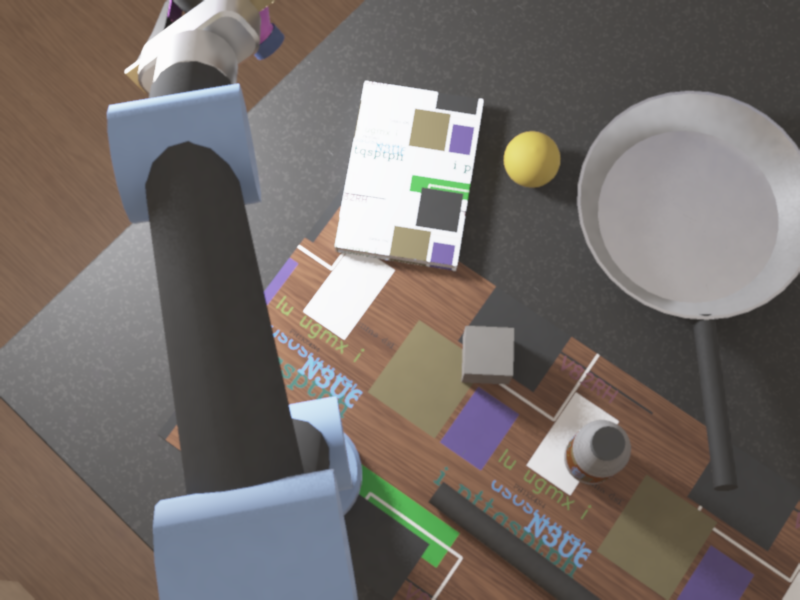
- the ball seen at (532, 159) depth estimate: 1.238m
- farther from viewpoint pixel (312, 499) vs the block seen at (487, 355): the block seen at (487, 355)
- Euclidean the bottle seen at (597, 452)–the ball seen at (532, 159): 0.308m
- shallower of the bottle seen at (597, 452) and pixel (232, 46): pixel (232, 46)
- true distance pixel (745, 165) to the pan seen at (695, 222): 0.084m
- pixel (208, 143) ↔ the block seen at (487, 355) distance: 0.494m
- the pan seen at (695, 222) z distance from camera: 1.276m
